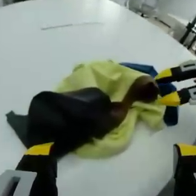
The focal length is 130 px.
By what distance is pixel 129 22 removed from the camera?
61.2 centimetres

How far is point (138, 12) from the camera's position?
2.91 meters

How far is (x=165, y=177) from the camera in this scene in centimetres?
18.1

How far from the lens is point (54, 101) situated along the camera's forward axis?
0.14 m

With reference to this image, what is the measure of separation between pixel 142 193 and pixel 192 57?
28.45 inches

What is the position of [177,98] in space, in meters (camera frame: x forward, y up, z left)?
(0.196, -0.003, -0.140)

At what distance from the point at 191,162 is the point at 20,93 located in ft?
0.95

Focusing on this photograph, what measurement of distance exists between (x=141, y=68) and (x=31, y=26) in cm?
44.6

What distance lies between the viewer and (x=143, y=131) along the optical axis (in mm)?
236

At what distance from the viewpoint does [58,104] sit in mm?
138

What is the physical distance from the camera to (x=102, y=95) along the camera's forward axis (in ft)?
0.55

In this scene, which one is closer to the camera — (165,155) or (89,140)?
(89,140)

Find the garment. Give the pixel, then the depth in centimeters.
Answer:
(97, 103), 15.8 centimeters

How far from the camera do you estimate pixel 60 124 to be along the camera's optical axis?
14.2 centimetres

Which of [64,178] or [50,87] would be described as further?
[50,87]

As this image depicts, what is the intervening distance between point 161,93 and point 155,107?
9.1 centimetres

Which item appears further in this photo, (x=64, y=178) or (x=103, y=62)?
(x=103, y=62)

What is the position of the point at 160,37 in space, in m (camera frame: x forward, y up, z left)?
(0.593, 0.337, -0.336)
